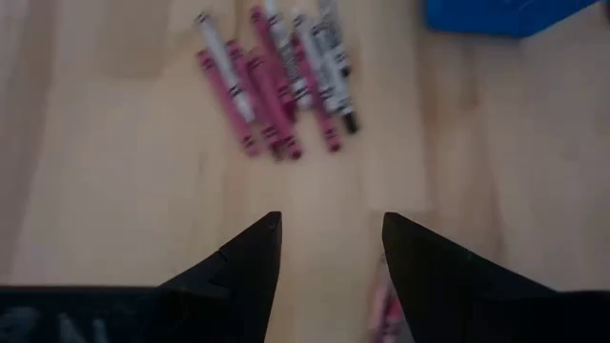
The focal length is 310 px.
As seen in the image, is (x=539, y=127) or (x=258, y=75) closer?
(x=258, y=75)

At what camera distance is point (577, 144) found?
230mm

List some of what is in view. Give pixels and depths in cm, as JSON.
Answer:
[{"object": "crayons", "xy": [277, 80], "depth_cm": 20.7}, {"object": "pink crayon", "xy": [381, 310], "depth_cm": 17.8}]

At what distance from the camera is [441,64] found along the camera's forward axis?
0.768ft

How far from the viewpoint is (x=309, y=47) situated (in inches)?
8.49

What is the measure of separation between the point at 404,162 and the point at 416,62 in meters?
0.081

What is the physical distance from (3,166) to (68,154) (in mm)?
35

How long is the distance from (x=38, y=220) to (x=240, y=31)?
173 millimetres

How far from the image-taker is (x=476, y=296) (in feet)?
0.192

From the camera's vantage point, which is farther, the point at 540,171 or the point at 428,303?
the point at 540,171

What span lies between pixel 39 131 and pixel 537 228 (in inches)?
12.96

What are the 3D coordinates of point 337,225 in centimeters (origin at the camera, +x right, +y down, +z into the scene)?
(1.9, 3.2, 19.4)

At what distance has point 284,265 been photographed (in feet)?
0.605

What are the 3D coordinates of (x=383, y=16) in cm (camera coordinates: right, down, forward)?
(5.9, -12.3, 23.9)

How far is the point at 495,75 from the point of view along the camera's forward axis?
0.779ft

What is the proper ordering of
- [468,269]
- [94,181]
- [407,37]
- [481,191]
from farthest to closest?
[407,37]
[481,191]
[94,181]
[468,269]

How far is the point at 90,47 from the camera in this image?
0.205m

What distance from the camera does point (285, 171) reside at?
0.199 metres
